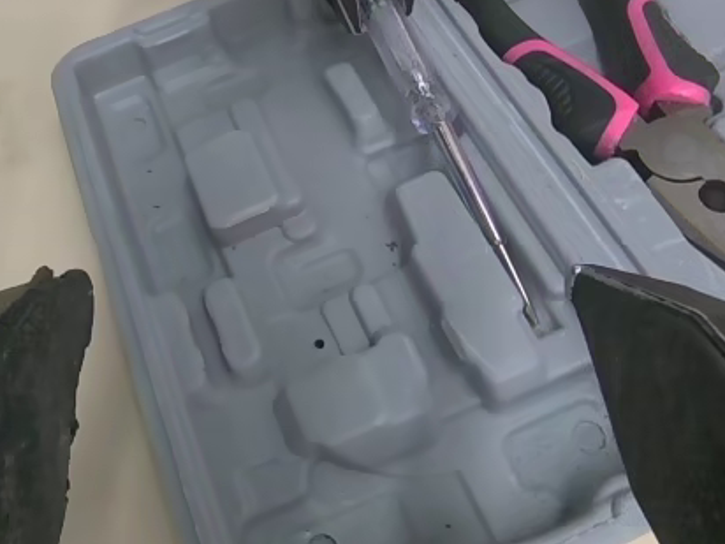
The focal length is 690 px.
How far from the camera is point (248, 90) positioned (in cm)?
22.8

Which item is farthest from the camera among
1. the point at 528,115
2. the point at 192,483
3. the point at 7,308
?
the point at 528,115

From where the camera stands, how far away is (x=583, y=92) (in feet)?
0.68

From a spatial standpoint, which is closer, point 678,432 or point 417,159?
point 678,432

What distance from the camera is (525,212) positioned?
0.20 meters

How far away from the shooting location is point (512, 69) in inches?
8.47

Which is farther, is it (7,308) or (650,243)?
(650,243)

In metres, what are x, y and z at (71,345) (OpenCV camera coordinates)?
(-0.038, 0.010, 0.088)

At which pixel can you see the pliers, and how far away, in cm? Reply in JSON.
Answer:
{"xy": [673, 148], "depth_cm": 21.0}

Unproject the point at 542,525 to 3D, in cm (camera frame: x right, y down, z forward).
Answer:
(4.1, 5.8, 16.8)

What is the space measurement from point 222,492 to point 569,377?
0.09 metres

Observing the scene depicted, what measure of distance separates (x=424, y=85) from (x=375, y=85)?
0.073 ft

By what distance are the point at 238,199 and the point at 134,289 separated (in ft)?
0.13

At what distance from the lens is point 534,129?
8.17 inches

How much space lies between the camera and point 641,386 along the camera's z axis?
8.8cm

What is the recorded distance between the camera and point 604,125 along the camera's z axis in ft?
0.67

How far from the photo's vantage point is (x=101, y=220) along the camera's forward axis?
0.647ft

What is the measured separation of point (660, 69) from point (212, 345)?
0.512ft
